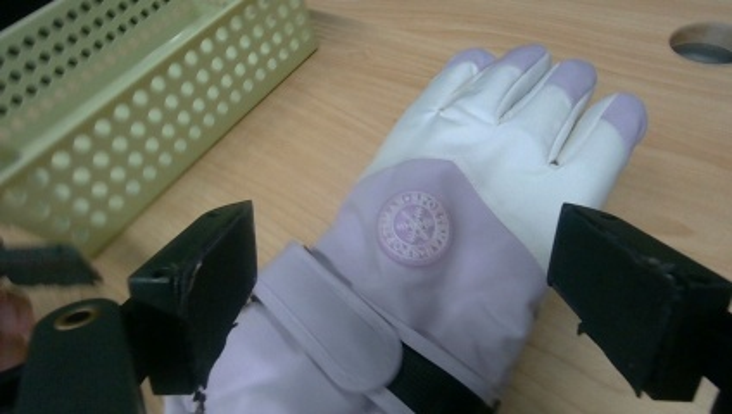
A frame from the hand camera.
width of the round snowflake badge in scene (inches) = 1.0
